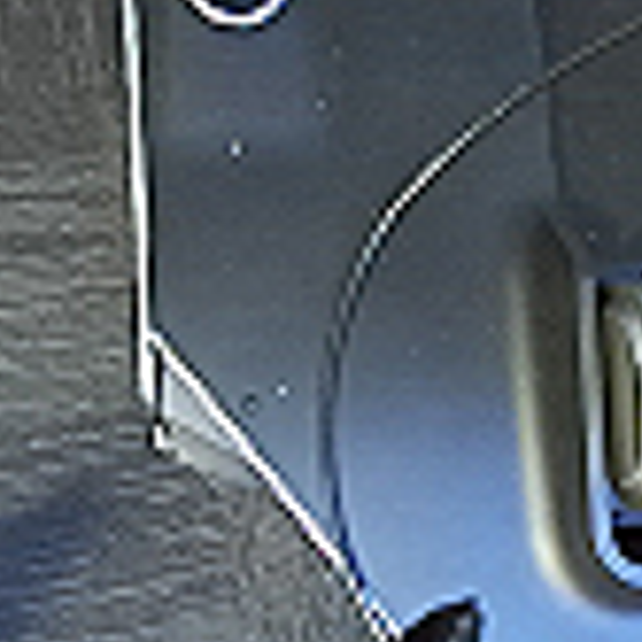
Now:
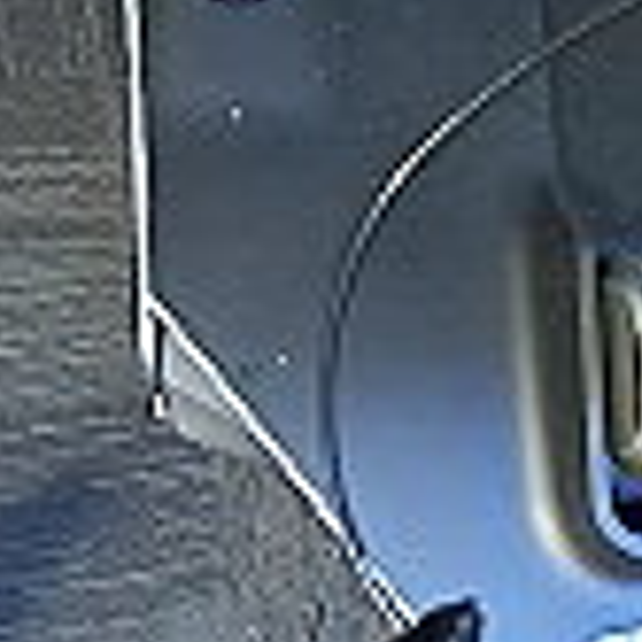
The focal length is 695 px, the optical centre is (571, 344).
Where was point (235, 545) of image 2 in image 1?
[235, 560]
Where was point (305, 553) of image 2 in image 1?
[304, 567]
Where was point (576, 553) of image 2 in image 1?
[576, 583]
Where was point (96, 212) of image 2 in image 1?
[95, 228]
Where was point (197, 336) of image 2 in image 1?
[196, 368]
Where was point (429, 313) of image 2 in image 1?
[429, 343]
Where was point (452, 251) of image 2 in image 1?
[452, 280]
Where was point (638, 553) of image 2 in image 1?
[638, 583]
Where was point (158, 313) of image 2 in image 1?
[158, 344]
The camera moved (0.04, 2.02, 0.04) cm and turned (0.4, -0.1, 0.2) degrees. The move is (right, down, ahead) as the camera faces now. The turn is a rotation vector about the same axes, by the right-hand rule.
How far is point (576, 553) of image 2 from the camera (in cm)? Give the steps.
In image 1: (576, 583)
Lens distortion: small
With the camera's turn undone = (576, 583) rotated by (-0.4, 0.1, -0.2) degrees = (578, 588)
Disparity in y = 588 − 553 = 35 px
Pixels from centre = 588 − 344 = 244 px
Depth = (focal length × move down − pixels from centre × move ahead) / disparity = (695 × 2.02 − 244 × 0.04) / 35 = (1403.9 − 9.76) / 35 = 1394.14 / 35 = 39.8 cm
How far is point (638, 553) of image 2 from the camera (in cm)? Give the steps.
In image 1: (638, 583)
Lens distortion: small
With the camera's turn undone = (638, 583) rotated by (-0.4, 0.1, -0.2) degrees = (640, 588)
Disparity in y = 588 − 553 = 35 px
Pixels from centre = 588 − 344 = 244 px
Depth = (focal length × move down − pixels from centre × move ahead) / disparity = (695 × 2.02 − 244 × 0.04) / 35 = (1403.9 − 9.76) / 35 = 1394.14 / 35 = 39.8 cm
